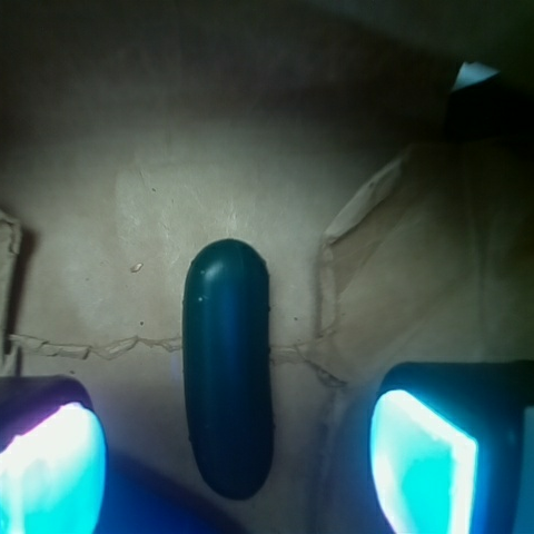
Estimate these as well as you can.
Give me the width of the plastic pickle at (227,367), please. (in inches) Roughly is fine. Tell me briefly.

1 inch or so.

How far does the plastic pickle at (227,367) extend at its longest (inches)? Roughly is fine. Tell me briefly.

My estimate is 3 inches.

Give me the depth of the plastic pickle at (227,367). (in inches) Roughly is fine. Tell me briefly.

I'd estimate 4 inches.

